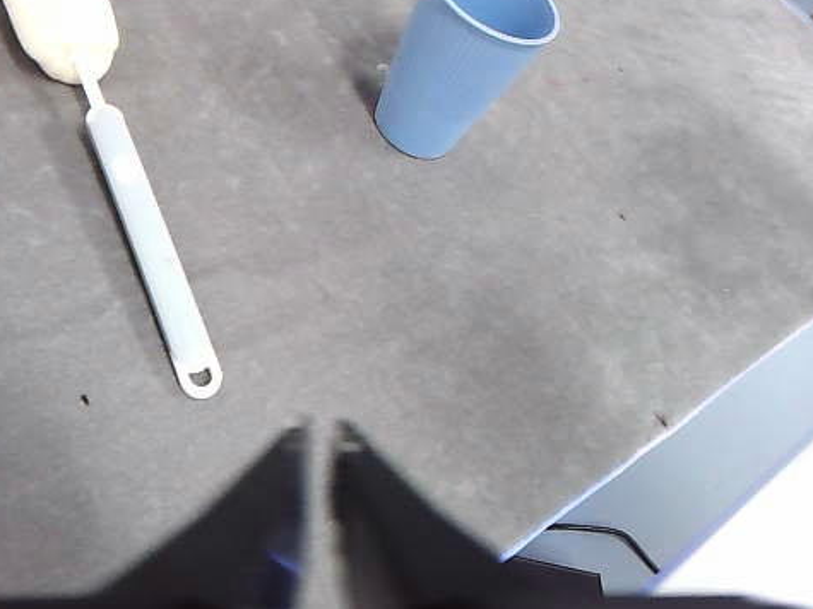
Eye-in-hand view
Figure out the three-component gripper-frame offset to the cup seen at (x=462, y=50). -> Right: 7.9 cm; up: 4.5 cm; forward: 33.6 cm.
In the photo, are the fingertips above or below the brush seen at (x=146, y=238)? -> Below.
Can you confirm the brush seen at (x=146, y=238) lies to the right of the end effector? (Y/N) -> N.
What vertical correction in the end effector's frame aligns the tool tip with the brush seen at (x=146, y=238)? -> Down: 3.7 cm.
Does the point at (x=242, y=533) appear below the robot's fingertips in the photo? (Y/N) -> Y.
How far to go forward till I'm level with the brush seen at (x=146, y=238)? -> 24.6 cm.
